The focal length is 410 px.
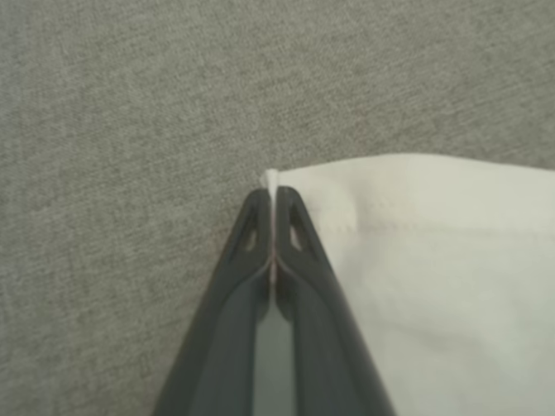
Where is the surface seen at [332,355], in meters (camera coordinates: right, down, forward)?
(0.008, 0.023, 0.065)

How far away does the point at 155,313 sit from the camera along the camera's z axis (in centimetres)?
9.6

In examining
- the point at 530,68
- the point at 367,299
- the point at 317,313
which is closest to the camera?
the point at 317,313

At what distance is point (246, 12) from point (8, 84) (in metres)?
0.08

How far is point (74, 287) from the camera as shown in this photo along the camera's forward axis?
9.8 centimetres

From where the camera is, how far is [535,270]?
9.5 centimetres

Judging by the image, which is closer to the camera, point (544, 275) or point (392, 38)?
point (544, 275)

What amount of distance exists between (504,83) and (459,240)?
5.0cm

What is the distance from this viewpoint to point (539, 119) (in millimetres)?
109

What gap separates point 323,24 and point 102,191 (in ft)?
0.27

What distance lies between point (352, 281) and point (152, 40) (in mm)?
93

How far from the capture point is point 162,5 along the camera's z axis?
4.99 inches

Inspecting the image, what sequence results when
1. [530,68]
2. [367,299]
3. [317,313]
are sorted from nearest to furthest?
[317,313], [367,299], [530,68]

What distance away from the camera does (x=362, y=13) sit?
4.82 inches

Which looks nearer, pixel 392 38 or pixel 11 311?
pixel 11 311

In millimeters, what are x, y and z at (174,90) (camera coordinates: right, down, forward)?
(-30, -34, 115)

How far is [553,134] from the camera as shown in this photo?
0.11 meters

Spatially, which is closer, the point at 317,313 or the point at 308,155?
the point at 317,313

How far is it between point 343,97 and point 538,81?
0.06 m

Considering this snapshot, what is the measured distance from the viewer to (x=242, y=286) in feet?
0.25

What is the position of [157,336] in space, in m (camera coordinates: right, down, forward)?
(-0.028, 0.030, 0.094)

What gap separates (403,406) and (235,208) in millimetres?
57

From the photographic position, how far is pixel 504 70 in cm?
11.4
